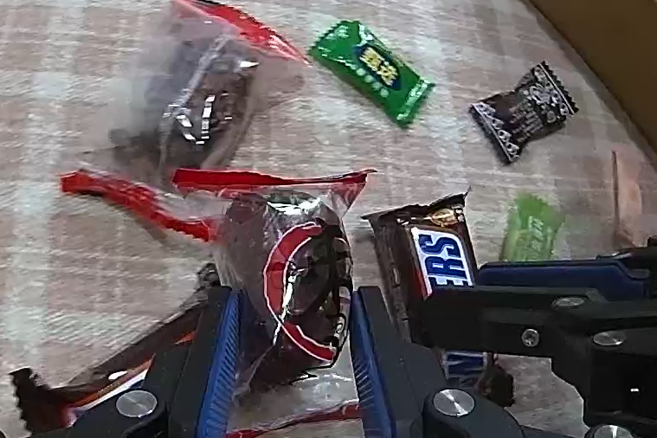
<question>Which of the green packet at (345, 48) or the dark round snack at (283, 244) would a ball rolled straight from the camera at constant speed take longer to hit, if aimed at each in turn?</question>
<answer>The green packet</answer>
<question>When painting this scene from back to front, would the dark round snack be painted after the green packet at (345, 48)?</question>
<answer>Yes</answer>
<question>Which is nearer to bumping into the bottom border of the picture: the green packet at (345, 48) or the dark round snack?</question>
<answer>The dark round snack</answer>
